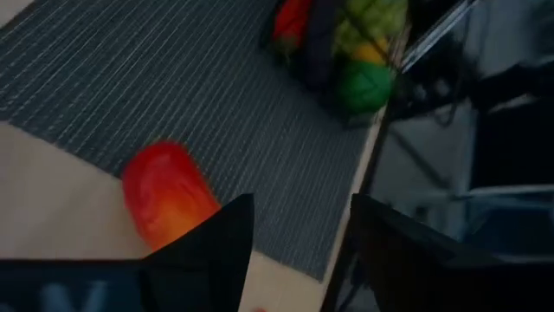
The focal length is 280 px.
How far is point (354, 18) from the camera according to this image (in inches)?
12.57

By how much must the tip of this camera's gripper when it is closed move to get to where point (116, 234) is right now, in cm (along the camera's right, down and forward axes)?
(-13.7, 4.0, 10.7)

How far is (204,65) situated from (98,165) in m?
0.13

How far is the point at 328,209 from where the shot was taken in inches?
13.51

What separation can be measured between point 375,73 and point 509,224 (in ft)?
4.46

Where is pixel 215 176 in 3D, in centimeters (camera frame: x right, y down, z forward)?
(-6.0, 1.7, 26.9)

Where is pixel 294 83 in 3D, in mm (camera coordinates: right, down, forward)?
(19, -91, 341)

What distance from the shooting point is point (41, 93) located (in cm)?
20.4

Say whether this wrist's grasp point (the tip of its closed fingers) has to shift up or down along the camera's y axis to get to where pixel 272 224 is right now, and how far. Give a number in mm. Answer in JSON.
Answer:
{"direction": "down", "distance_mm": 51}

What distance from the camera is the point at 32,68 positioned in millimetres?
203

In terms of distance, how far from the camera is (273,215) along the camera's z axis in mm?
299

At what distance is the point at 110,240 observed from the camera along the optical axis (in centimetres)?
21.4

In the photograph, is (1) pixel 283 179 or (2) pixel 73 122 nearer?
(2) pixel 73 122

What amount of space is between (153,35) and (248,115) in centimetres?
11.5

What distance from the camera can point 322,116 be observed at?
1.181 feet

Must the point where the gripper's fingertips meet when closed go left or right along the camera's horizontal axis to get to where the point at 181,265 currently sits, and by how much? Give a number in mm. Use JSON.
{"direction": "left", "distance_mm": 30}

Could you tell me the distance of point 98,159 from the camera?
218 mm

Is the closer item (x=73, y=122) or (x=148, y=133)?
(x=73, y=122)

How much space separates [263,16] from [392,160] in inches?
10.77

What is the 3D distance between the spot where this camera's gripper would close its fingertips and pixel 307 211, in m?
0.22

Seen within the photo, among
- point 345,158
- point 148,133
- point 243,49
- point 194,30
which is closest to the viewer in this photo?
point 148,133

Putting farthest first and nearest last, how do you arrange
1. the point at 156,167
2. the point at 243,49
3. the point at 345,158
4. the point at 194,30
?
the point at 345,158
the point at 243,49
the point at 194,30
the point at 156,167

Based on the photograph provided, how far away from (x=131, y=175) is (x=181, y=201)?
0.04 m

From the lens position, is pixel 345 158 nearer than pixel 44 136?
No

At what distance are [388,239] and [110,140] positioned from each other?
0.23 metres

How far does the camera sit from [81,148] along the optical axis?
21.3 centimetres

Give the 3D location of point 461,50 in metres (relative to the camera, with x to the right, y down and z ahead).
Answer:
(0.393, -0.231, 0.596)
